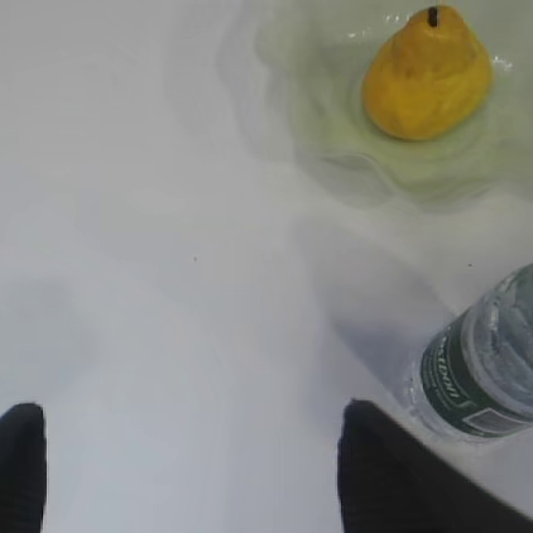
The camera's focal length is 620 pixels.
fingertips to the bottle under 110 millimeters? True or false?
false
